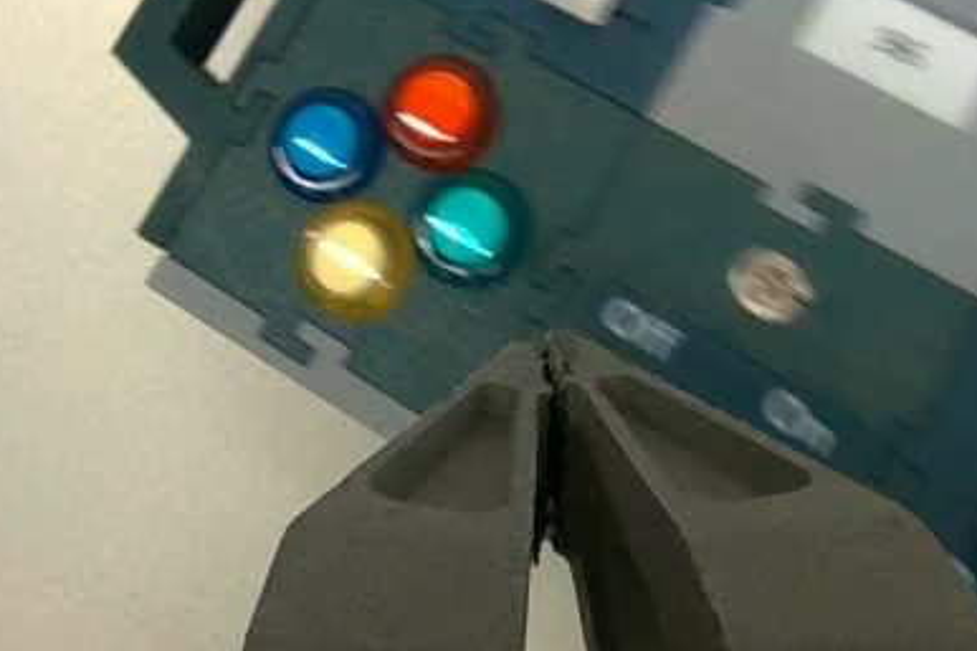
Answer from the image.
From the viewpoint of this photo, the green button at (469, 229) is 11.0 in away.
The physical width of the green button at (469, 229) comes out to 1.1 in.
